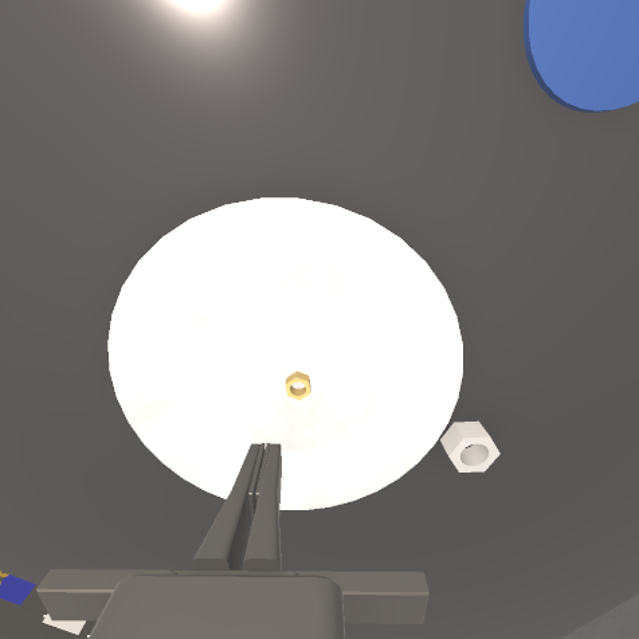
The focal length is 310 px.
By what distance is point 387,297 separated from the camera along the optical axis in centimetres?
18.7

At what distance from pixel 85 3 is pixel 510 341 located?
0.988 ft

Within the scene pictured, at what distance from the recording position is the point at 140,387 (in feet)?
0.677

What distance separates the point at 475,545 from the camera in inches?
11.07

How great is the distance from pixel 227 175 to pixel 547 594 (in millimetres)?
469

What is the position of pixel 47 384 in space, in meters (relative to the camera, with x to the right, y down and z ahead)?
(-0.197, 0.047, 0.219)

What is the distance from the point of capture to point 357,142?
168 millimetres

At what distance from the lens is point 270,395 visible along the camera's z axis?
8.62 inches

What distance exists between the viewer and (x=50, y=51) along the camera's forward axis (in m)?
0.153

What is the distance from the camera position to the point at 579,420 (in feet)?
0.765

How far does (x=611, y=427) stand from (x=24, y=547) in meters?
0.510

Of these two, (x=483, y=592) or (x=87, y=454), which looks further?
(x=483, y=592)

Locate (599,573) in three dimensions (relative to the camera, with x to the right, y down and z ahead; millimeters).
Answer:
(267, 243, 296)

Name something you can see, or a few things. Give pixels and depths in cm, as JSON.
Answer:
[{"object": "nut", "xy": [296, 391], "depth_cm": 21.4}, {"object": "plate", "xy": [275, 321], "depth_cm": 19.9}, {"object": "coaster", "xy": [610, 22], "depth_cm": 14.7}]

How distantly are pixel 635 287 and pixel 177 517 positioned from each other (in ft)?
1.262

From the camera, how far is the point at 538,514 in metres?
0.268
